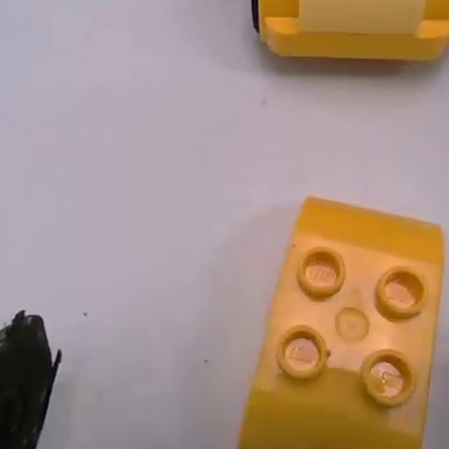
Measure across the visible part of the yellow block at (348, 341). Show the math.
True span ≈ 3.1 cm
Endpoints: (267, 328), (431, 356)
Span in pixels = √((431 - 267)² + (356 - 328)²) = 166 px
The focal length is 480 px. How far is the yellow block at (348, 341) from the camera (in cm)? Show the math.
Depth = focal length · true span / span in pixels = 480 · 3.1 / 166 = 9.0 cm
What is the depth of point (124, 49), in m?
0.159
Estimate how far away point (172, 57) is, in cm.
15.6
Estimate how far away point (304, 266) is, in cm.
9.7
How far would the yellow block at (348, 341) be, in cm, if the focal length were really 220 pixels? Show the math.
Depth = focal length · true span / span in pixels = 220 · 3.1 / 166 = 4.1 cm
